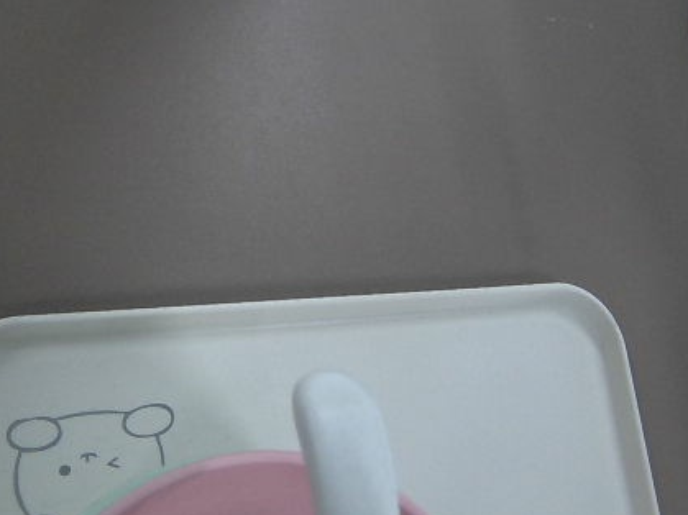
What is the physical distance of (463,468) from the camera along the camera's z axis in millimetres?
340

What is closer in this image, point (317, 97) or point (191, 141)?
point (191, 141)

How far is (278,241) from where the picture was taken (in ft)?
1.09

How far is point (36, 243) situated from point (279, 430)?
121 mm

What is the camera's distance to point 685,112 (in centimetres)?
44.9

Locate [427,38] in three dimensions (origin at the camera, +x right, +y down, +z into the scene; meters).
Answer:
(0.043, -0.112, 0.388)

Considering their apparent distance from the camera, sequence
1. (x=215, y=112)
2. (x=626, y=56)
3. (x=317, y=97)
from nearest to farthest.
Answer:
(x=215, y=112) < (x=317, y=97) < (x=626, y=56)

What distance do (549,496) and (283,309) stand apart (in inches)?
5.91

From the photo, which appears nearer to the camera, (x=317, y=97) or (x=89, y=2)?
(x=89, y=2)

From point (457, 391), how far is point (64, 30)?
0.23 m

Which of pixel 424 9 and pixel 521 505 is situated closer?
pixel 521 505

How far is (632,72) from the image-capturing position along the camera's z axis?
44.0 centimetres

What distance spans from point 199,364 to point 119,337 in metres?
0.03

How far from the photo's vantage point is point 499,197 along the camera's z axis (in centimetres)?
38.3

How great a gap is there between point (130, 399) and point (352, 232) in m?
0.12

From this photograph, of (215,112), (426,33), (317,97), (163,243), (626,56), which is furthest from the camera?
(626,56)

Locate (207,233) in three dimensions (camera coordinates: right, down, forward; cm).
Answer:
(-5.7, -1.0, 31.9)

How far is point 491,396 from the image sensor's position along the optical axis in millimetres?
353

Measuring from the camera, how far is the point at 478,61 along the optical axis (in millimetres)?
398

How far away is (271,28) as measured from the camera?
0.35 m

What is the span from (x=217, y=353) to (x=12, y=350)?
0.253ft

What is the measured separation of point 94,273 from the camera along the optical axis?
0.30 meters

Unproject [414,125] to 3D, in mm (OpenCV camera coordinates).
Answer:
(34, -65, 373)
